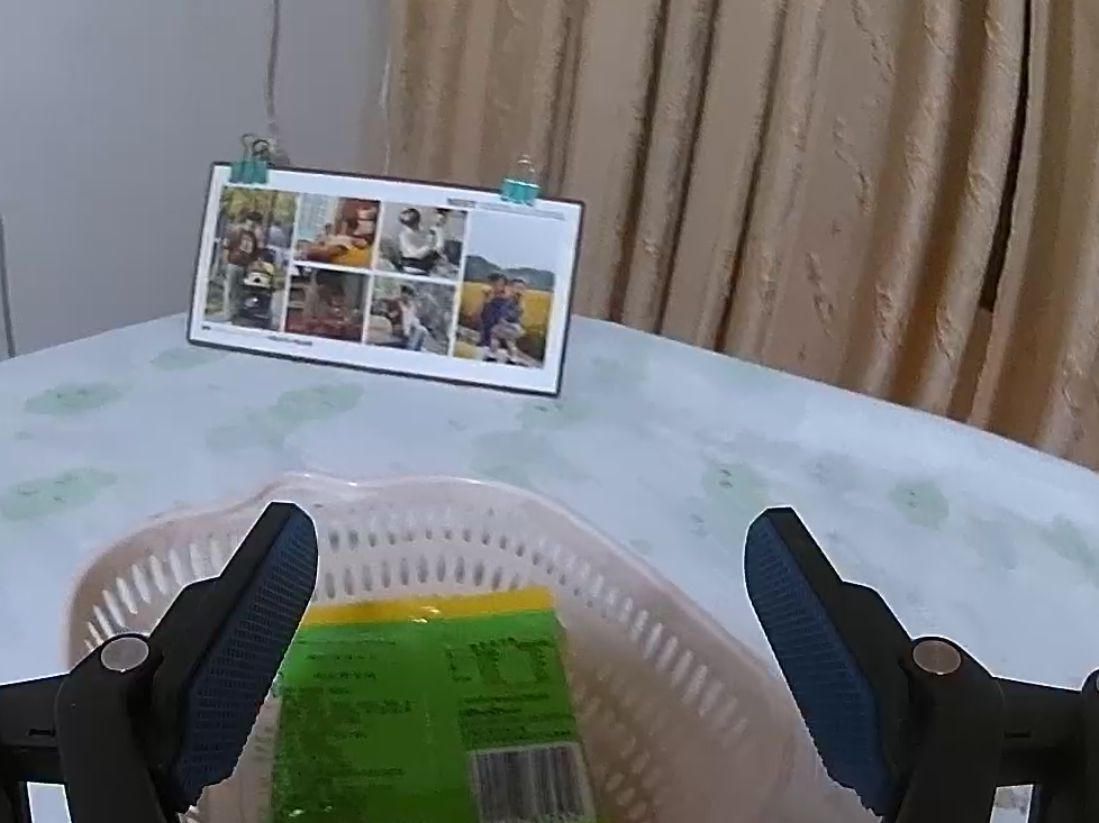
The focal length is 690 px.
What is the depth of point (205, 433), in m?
0.373
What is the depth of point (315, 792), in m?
0.139
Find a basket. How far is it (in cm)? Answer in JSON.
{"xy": [683, 720], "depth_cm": 16.8}
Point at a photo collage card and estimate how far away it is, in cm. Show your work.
Location: (453, 284)
Edge pixels: (372, 367), (397, 180)
Size in pixels = sqrt((397 - 372)^2 + (367 - 180)^2) = 189 px
Real size: about 14.0 cm
Distance from the camera = focal length * real size / size in pixels = 690 * 14.0 / 189 = 51.1 cm
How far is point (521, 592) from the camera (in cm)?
21.0
